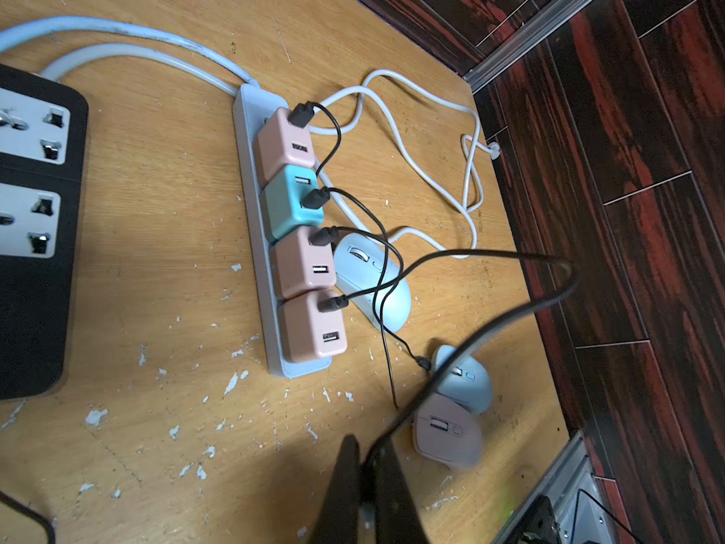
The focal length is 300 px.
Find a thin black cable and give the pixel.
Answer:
[480, 254]

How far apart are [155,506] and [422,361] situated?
10.07 inches

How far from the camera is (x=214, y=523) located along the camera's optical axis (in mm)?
190

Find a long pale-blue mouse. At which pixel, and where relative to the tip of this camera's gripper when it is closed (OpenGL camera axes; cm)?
(396,310), offset (3.4, 1.5, -21.0)

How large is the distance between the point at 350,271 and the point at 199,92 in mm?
192

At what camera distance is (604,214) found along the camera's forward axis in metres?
0.547

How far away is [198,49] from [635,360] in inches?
28.65

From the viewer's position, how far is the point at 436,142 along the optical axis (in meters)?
0.516

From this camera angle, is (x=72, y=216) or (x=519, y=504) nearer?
(x=72, y=216)

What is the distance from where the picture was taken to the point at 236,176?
26.1 centimetres

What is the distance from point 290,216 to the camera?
205 millimetres

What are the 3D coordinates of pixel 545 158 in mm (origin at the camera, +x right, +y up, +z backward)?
(365, 211, -614)

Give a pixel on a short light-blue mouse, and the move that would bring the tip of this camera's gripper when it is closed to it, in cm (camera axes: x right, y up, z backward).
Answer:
[466,381], offset (11.7, -6.4, -24.6)

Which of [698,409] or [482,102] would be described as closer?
[698,409]

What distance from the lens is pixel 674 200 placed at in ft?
1.580

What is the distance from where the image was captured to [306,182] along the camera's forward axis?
218 mm

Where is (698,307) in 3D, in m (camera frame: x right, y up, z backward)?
(0.510, -0.050, -0.464)

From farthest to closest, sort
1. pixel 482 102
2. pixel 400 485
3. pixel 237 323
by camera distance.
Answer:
pixel 482 102 → pixel 237 323 → pixel 400 485

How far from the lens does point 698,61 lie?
0.462 meters

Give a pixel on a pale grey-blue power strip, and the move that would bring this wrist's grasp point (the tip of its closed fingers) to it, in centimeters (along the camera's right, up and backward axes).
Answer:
[252,188], offset (-8.7, 11.4, -14.8)

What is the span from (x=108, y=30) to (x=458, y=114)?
0.554 meters
